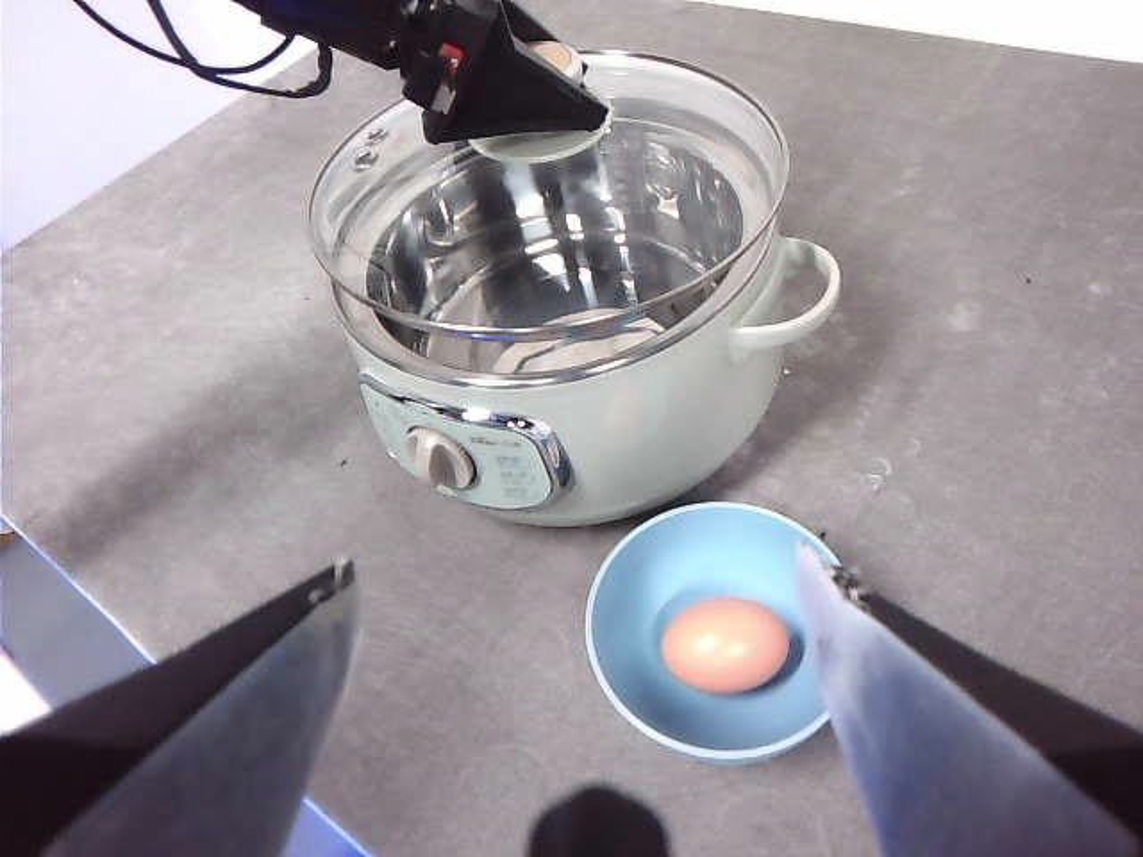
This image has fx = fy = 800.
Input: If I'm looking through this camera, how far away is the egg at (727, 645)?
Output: about 14.4 inches
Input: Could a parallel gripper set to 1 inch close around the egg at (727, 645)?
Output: nope
